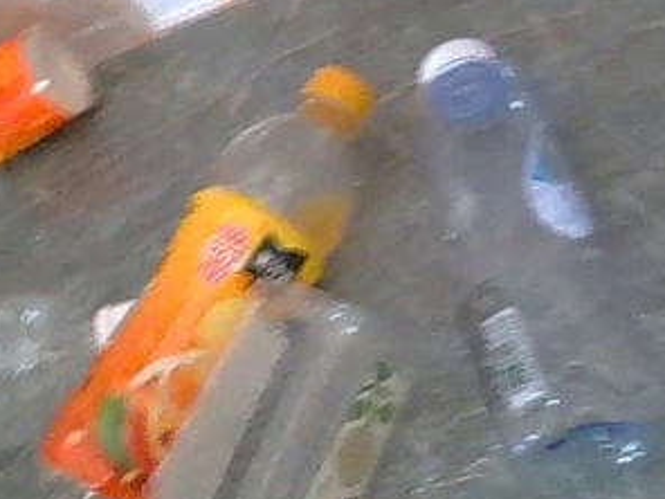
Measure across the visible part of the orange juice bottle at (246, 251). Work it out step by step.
Physical size ≈ 20.2 cm
Edge pixels: (97, 491), (358, 74)
Apparent size = sqrt((358 - 97)^2 + (491 - 74)^2) = 492 px
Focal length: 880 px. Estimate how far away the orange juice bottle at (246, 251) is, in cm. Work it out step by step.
Depth = focal length * physical size / apparent size = 880 * 20.2 / 492 = 36.1 cm
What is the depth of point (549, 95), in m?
0.384
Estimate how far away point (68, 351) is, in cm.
38.0
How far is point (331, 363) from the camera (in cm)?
29.6
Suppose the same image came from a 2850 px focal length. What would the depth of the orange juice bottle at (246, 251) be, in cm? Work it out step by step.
Depth = focal length * physical size / apparent size = 2850 * 20.2 / 492 = 117.0 cm
